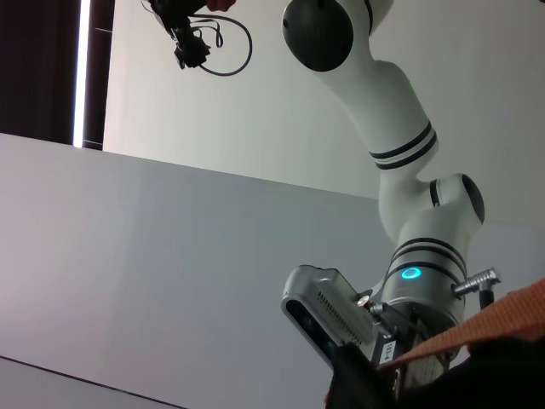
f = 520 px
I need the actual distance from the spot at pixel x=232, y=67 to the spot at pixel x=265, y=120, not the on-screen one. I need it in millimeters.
250 millimeters

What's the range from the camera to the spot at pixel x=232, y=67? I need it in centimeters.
205.1 centimeters

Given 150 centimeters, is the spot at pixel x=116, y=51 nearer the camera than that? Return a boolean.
false

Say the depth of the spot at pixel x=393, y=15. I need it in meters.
1.901 meters

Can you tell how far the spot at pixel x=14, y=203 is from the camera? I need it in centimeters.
90.5 centimeters

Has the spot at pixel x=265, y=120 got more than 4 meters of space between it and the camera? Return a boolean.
false

